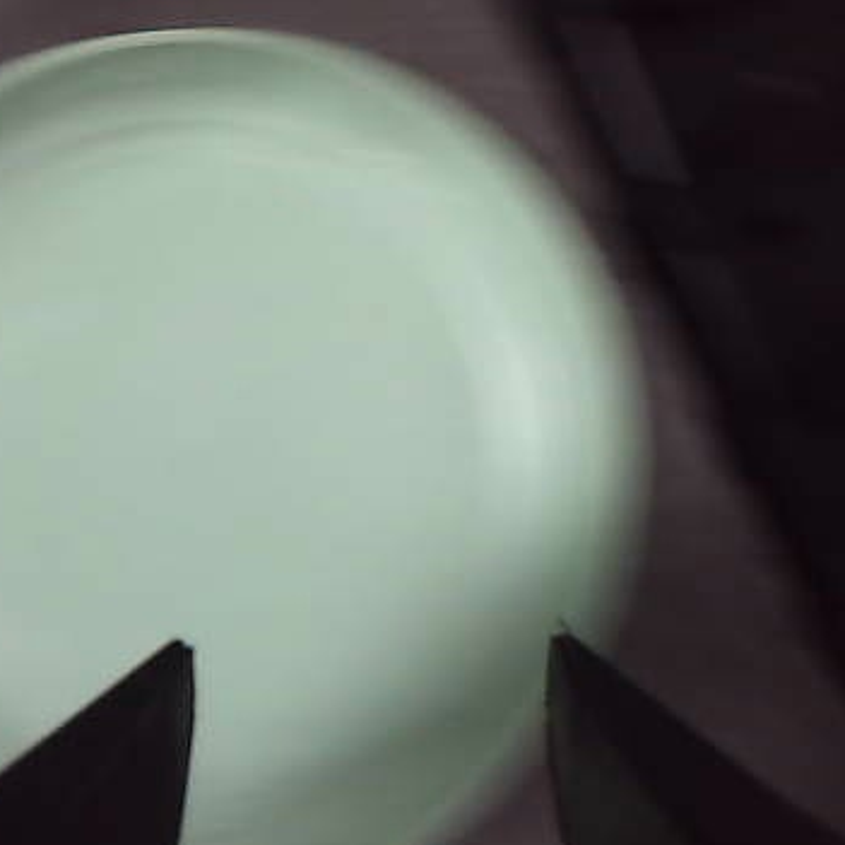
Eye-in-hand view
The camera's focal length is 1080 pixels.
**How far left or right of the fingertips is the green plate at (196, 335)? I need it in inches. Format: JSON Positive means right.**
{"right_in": -1.8}

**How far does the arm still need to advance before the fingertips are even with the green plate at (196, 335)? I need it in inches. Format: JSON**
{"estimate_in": 6.4}

